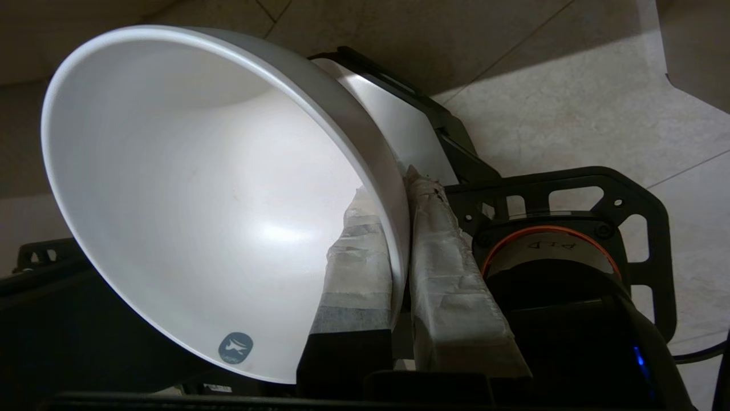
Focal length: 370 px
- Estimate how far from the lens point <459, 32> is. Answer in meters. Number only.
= 0.609
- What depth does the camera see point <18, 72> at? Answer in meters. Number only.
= 0.728
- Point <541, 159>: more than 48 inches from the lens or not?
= no
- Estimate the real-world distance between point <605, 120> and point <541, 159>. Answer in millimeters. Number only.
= 114
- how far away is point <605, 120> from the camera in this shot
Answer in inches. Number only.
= 23.6
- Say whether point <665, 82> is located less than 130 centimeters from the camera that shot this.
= yes
